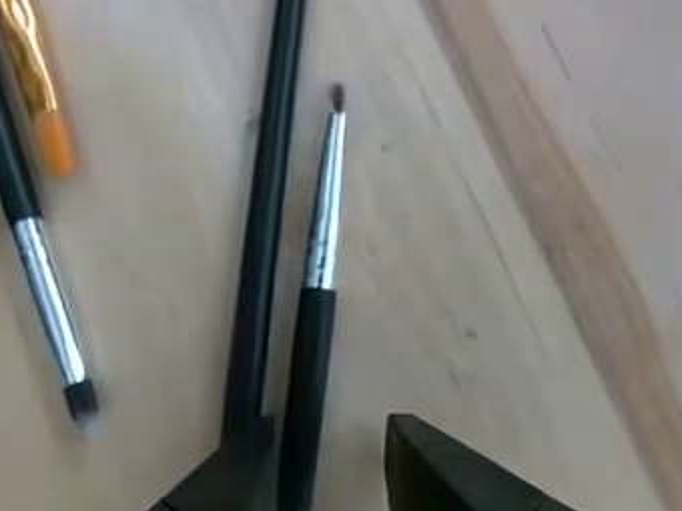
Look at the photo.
vertical offset, wrist-cam image, gripper line to the thin black paintbrush at pixel (313, 325)
I need it in cm. No need to be exact. Reply in plain English.
Answer:
The up/down offset of the thin black paintbrush at pixel (313, 325) from the tool axis, in the gripper frame, is 2 centimetres up.
please estimate depth for the thin black paintbrush at pixel (313, 325)
I need it in cm. No need to be exact. Reply in plain English.
Answer:
Relative to the camera, the thin black paintbrush at pixel (313, 325) sits at a depth of 11 centimetres.
